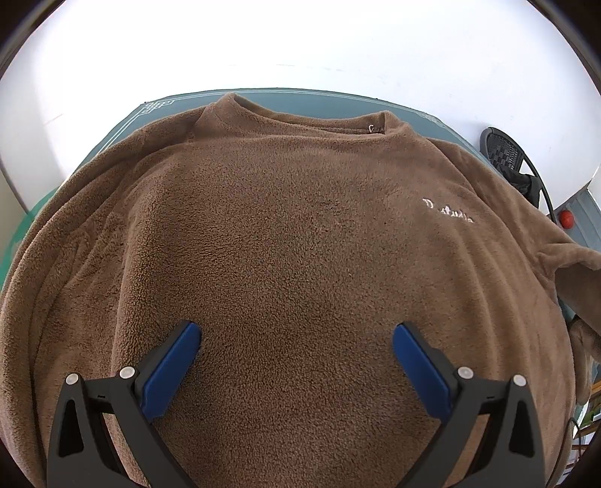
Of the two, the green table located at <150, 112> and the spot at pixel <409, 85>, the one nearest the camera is the green table located at <150, 112>.
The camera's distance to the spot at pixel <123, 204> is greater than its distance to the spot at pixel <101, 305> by 0.048 metres.
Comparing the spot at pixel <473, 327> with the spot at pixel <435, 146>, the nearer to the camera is the spot at pixel <473, 327>.
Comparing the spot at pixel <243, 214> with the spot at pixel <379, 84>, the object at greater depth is the spot at pixel <379, 84>.
